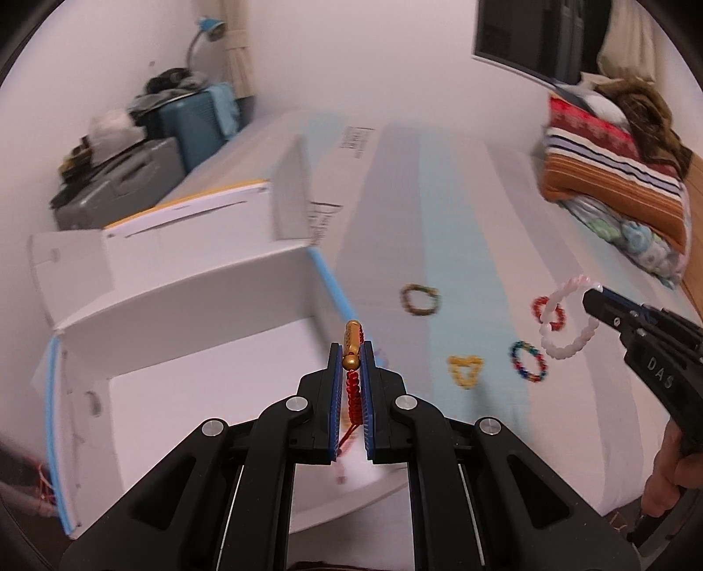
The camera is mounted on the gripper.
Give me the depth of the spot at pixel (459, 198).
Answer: Approximately 650 millimetres.
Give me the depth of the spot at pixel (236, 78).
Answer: Approximately 802 millimetres.
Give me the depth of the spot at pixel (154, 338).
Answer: Approximately 255 millimetres.
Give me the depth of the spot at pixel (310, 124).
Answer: Approximately 938 millimetres.
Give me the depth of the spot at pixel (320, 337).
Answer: Approximately 337 millimetres.
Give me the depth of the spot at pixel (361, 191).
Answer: Approximately 635 millimetres.
